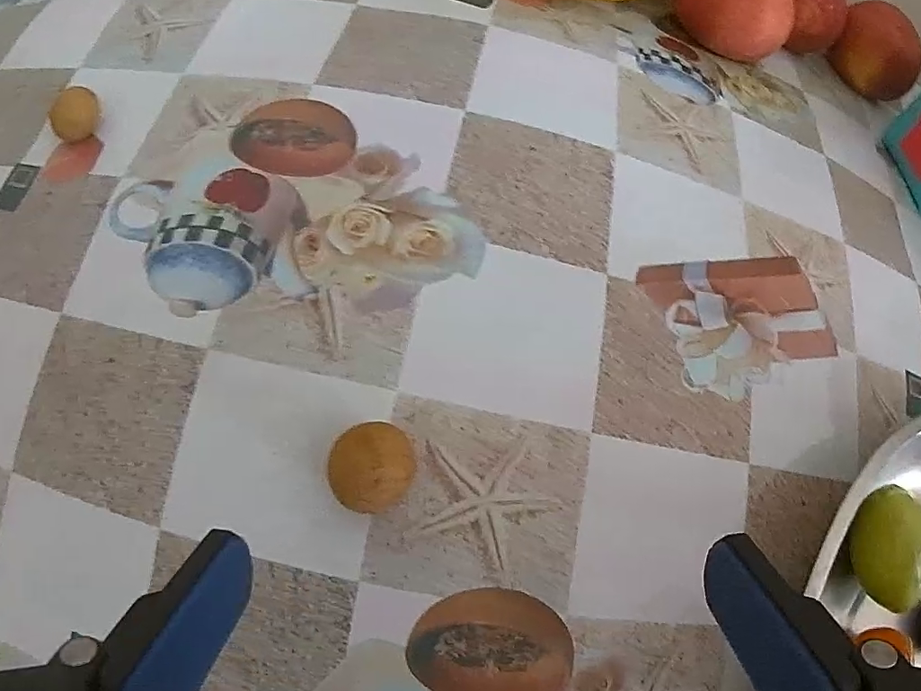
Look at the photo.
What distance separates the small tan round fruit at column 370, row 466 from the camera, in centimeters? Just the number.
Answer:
14
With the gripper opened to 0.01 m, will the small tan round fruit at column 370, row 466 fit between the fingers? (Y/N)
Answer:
N
